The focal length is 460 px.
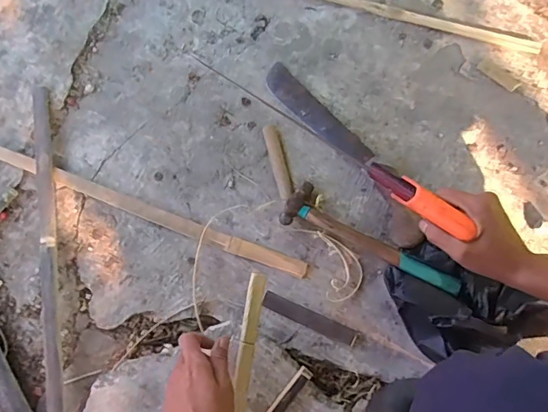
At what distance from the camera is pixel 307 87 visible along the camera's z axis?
83.5cm

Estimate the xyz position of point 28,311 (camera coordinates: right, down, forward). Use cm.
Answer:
(-40.2, 17.3, 75.9)

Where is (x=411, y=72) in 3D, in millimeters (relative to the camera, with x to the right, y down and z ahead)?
(244, -236, 820)

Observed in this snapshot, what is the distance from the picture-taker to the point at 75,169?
828 millimetres

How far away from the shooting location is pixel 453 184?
0.743m

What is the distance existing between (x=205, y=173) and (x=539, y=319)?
0.547 m

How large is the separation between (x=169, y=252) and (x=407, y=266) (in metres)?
0.375

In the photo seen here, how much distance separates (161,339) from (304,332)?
22.5 cm

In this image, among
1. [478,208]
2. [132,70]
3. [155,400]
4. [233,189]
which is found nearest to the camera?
[478,208]

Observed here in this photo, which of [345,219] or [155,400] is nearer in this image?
[155,400]

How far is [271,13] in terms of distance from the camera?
897 mm

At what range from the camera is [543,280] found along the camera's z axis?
0.502 m

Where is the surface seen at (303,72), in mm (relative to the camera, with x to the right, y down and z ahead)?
(54, -243, 843)

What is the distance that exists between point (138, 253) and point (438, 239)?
47.2cm

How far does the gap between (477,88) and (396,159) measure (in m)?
0.197

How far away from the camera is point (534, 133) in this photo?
0.765 m

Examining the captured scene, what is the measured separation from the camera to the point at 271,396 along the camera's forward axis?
0.633 meters

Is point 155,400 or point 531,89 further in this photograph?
point 531,89

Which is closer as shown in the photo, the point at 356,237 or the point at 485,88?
the point at 356,237

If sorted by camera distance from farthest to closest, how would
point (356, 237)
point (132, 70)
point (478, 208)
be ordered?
point (132, 70) > point (356, 237) > point (478, 208)

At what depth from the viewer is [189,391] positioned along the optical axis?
0.516 meters

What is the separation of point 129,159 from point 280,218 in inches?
11.82

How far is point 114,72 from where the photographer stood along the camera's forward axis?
89.6 cm
